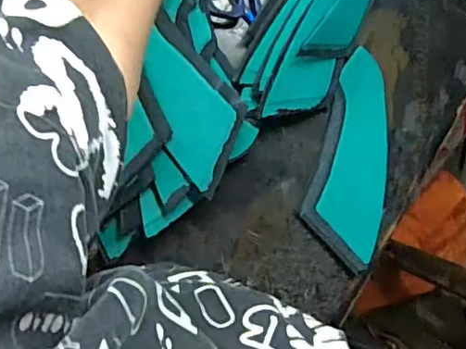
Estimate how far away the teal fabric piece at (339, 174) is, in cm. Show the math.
Opposite edges: (372, 56), (333, 254)
Actual size ≈ 18.1 cm
Size in the image = √((372 - 333)² + (254 - 56)²) = 202 px
Focal length ≈ 550 px
Distance from the camera = focal length · actual size / size in the image = 550 · 18.1 / 202 = 49.3 cm
